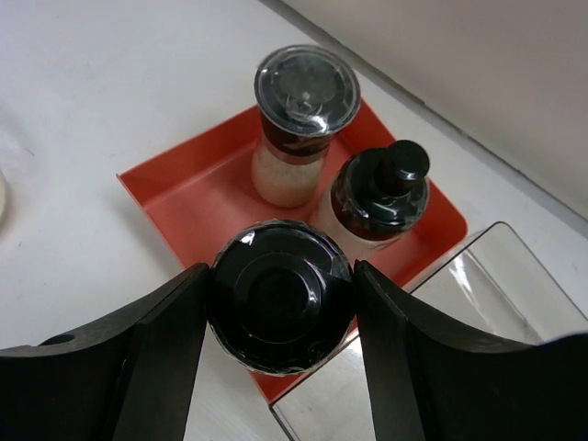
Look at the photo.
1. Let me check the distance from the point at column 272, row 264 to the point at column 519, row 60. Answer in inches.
11.6
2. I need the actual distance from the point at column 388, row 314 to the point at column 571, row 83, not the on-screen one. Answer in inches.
11.9
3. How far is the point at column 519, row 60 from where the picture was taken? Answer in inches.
11.5
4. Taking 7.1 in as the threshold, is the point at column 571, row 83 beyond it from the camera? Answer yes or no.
Yes.
